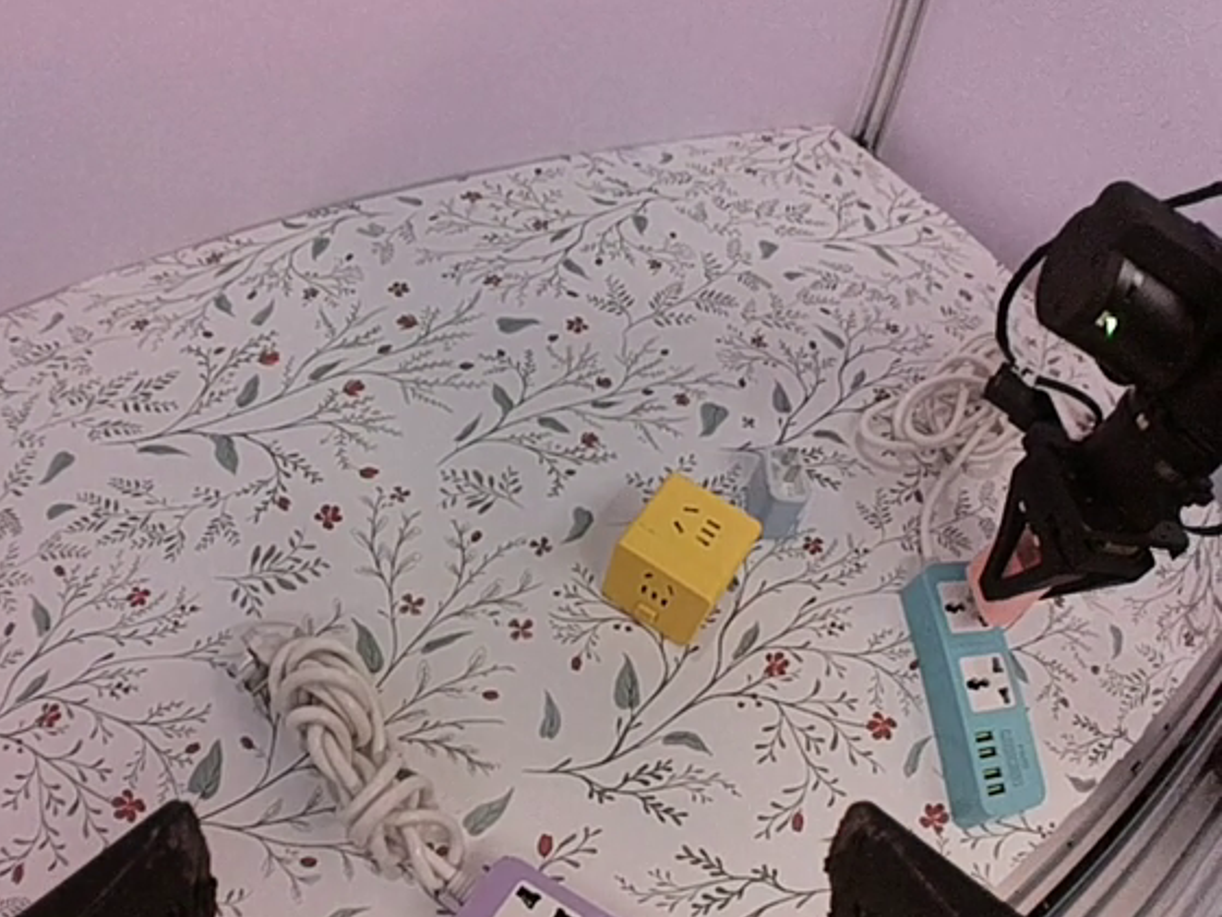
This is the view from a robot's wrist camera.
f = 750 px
Q: Going sideways from the right border of the picture to the teal power strip, would the path cross the yellow cube @ column 677, row 562's horizontal position?
A: no
Q: Would moving the teal power strip leftward in the camera view bring it horizontally closer to the yellow cube @ column 677, row 562?
A: yes
